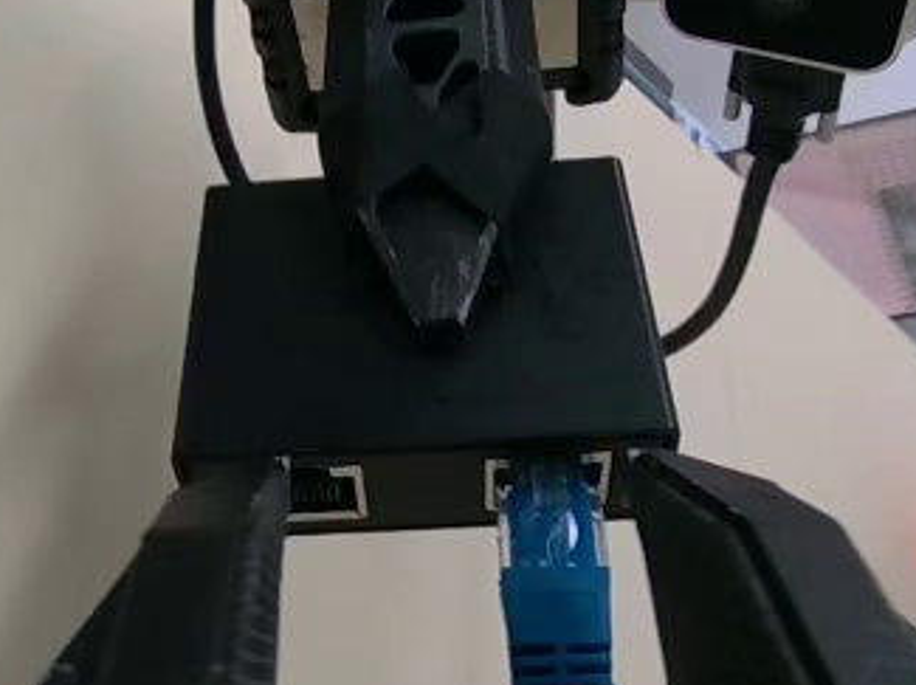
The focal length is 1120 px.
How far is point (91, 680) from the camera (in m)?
0.068
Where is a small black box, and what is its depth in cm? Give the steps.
Pixel: (311, 373)
Endpoints: (183, 366), (655, 333)
Size in pixels = sqrt((655 - 183)**2 + (366 - 333)**2) = 473 px
Actual size ~ 5.2 cm
Distance from the camera = focal length * actual size / size in pixels = 1120 * 5.2 / 473 = 12.3 cm
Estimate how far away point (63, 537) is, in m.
0.248
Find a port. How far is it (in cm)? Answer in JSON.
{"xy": [322, 489], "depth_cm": 12.3}
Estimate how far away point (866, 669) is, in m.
0.066
